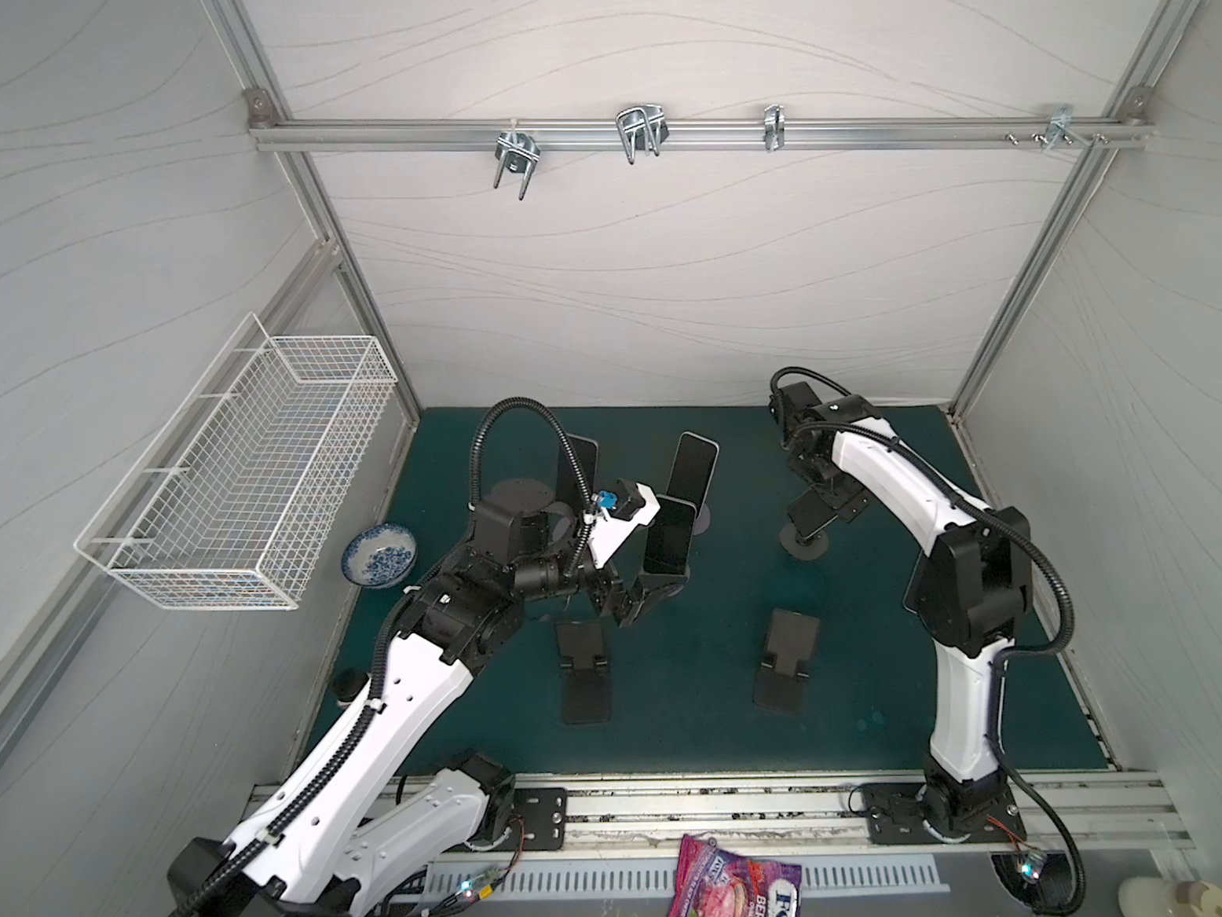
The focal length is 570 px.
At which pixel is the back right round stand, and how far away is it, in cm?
(810, 548), 103.1 cm
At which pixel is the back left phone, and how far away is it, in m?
(575, 469), 0.552 m
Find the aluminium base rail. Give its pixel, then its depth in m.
(798, 813), 0.769 m
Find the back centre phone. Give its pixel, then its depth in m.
(696, 459), 0.972 m
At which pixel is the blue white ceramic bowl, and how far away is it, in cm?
(391, 550), 99.8 cm
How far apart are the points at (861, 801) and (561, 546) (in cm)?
55.5
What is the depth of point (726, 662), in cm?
88.4
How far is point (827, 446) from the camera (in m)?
0.68
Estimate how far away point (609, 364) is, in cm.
117.6
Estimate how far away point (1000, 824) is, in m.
0.74
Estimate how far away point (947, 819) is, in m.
0.67
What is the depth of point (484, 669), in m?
0.52
